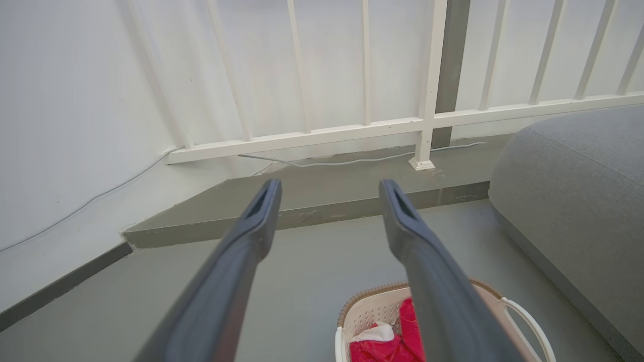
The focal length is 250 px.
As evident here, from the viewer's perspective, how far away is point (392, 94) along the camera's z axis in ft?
3.224

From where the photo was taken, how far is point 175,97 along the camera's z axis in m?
0.710

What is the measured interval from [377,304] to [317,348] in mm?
165

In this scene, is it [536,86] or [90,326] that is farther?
[536,86]

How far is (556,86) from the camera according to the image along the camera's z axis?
1.023 meters

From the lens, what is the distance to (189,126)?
778 millimetres

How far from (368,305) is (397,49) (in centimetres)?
86.0

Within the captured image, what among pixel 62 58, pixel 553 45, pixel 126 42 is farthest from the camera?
pixel 553 45

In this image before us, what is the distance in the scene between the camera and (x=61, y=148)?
0.566 metres

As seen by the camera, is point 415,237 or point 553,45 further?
point 553,45

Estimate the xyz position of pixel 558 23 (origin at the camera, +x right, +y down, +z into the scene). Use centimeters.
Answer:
(70.2, -44.1, 67.9)

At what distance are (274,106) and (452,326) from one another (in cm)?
98.0

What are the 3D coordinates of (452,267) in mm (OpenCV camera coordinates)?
(36, 26, 66)

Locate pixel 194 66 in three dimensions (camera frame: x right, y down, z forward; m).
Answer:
(-0.391, -0.328, 0.747)

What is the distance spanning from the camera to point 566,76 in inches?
39.53

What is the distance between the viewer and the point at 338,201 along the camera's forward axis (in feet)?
2.478

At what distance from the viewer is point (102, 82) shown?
0.591 m

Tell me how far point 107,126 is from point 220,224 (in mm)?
397

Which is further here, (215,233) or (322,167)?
(322,167)

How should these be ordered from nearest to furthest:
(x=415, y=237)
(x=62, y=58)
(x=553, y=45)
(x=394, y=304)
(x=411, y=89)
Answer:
(x=415, y=237) < (x=394, y=304) < (x=62, y=58) < (x=553, y=45) < (x=411, y=89)

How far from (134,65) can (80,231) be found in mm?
477

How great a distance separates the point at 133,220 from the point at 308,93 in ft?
2.394

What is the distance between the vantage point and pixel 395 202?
0.091m
